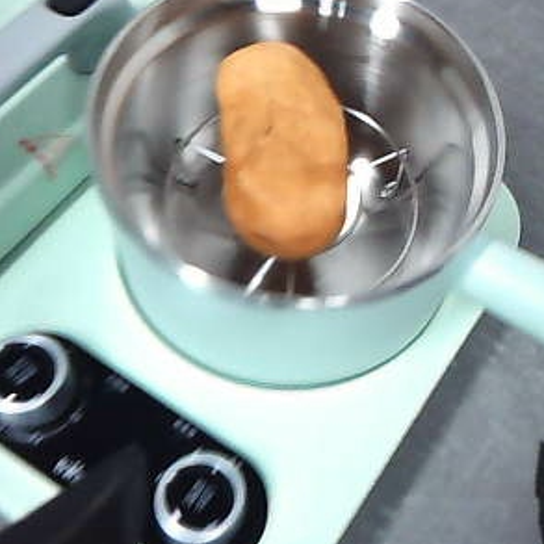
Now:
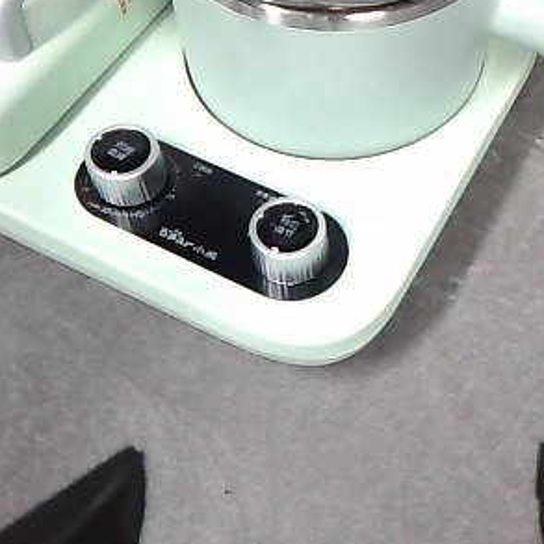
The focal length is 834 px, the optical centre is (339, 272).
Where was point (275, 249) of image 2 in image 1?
[184, 521]
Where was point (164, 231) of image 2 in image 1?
[62, 462]
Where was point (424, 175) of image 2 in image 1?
[366, 420]
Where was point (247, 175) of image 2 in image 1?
[167, 400]
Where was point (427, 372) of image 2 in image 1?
out of view
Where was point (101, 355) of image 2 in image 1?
out of view
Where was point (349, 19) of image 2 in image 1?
[297, 300]
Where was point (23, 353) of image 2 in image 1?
out of view
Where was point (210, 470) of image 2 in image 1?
out of view
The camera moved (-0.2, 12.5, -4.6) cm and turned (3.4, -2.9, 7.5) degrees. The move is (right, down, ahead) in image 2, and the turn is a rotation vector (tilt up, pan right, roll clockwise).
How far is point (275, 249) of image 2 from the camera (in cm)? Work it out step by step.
In image 1: (184, 521)
Lens distortion: small
With the camera's turn undone = (184, 521) rotated by (-3.4, 2.9, -7.5) degrees = (262, 590)
Parallax in y = 590 - 249 = 341 px
Pixels from centre = 590 - 272 = 318 px
Depth = (focal length * move down - pixels from centre * move ahead) / parallax = (834 * 12.5 - 318 * (-4.6)) / 341 = (10425 - (-1462.8)) / 341 = 11887.8 / 341 = 34.9 cm
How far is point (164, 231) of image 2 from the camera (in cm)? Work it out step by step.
In image 1: (62, 462)
Lens distortion: small
With the camera's turn undone = (62, 462) rotated by (-3.4, 2.9, -7.5) degrees = (134, 544)
Parallax in y = 544 - 231 = 313 px
Pixels from centre = 544 - 272 = 272 px
Depth = (focal length * move down - pixels from centre * move ahead) / parallax = (834 * 12.5 - 272 * (-4.6)) / 313 = (10425 - (-1251.2)) / 313 = 11676.2 / 313 = 37.3 cm
